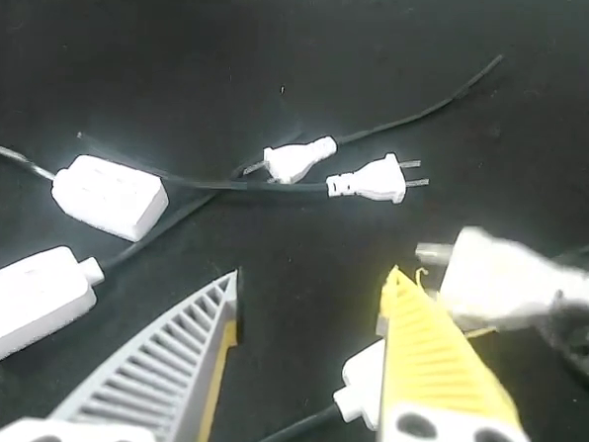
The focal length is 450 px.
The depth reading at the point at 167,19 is 319 mm.
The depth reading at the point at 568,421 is 180 mm.
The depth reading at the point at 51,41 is 305 mm.
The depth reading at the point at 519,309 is 97 mm.
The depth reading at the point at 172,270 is 212 mm.
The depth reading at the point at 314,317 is 201 mm.
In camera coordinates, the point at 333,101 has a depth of 276 mm.
